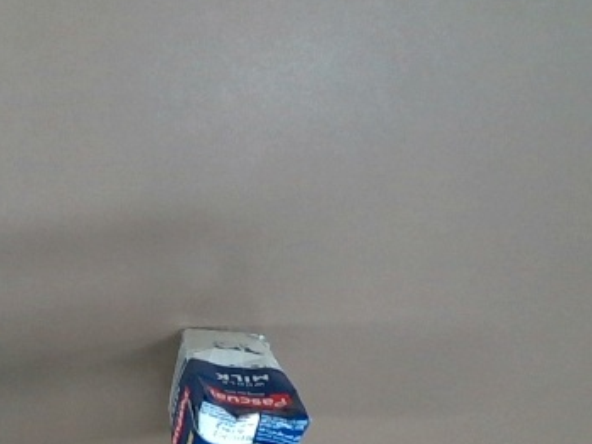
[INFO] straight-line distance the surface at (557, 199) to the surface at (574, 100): 8 centimeters
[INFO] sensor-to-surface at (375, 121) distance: 56 centimeters
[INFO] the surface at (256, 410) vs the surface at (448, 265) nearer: The surface at (256, 410)
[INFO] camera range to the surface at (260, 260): 56 centimeters
